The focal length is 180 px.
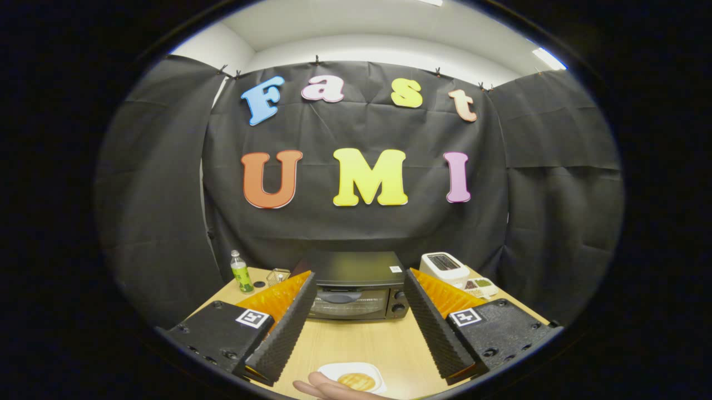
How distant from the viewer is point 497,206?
2.882ft

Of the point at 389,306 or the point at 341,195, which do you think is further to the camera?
the point at 341,195

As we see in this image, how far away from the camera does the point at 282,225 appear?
76.6 cm

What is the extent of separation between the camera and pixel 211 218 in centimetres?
71.7

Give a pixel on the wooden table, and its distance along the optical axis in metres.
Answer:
[361, 342], 0.354 metres

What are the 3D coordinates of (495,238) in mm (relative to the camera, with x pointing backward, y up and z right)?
(-891, -219, 839)

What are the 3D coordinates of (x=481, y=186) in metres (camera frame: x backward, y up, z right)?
(-0.883, 0.136, 0.701)

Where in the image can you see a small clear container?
(277, 276)

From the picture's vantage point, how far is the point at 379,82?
0.839 m

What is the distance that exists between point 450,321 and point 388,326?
1.643 ft

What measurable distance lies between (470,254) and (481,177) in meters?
0.518

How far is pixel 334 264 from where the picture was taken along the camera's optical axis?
503mm

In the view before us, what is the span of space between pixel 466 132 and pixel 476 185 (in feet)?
1.218

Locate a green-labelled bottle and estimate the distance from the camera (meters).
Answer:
(241,273), 0.484 meters

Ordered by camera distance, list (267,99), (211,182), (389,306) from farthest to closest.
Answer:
(267,99)
(211,182)
(389,306)

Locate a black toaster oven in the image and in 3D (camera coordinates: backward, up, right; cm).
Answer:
(356, 289), at (-39.3, -22.5, -1.0)

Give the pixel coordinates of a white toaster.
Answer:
(443,265)

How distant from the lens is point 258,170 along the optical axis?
75.6 cm

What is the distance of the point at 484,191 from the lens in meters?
0.884

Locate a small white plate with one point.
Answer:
(334, 371)

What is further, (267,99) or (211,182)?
(267,99)

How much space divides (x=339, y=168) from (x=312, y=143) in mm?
195

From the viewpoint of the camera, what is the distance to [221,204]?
2.329 feet
